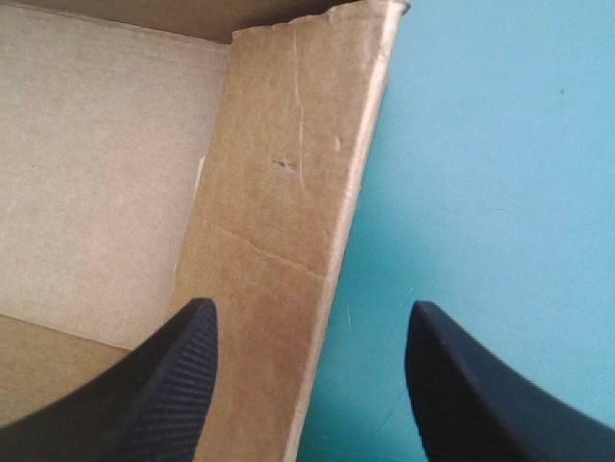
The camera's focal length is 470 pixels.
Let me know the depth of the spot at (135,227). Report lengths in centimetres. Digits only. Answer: 26.4
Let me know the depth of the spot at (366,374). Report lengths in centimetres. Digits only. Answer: 25.2
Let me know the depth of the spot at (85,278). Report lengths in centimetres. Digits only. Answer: 26.8
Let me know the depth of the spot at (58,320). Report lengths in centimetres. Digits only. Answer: 27.0
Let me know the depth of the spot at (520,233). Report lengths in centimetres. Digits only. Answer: 23.9
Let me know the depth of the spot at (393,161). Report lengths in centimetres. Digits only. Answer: 24.7
